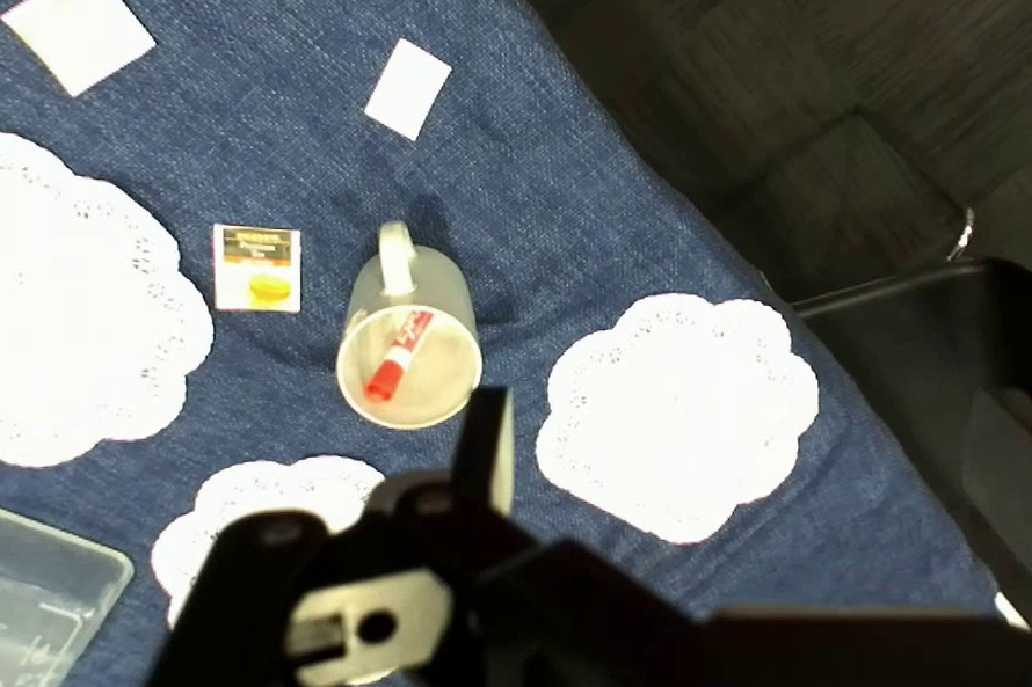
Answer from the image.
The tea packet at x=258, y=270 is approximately 5.9 centimetres in width.
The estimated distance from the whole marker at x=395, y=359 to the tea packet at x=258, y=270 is 15.3 centimetres.
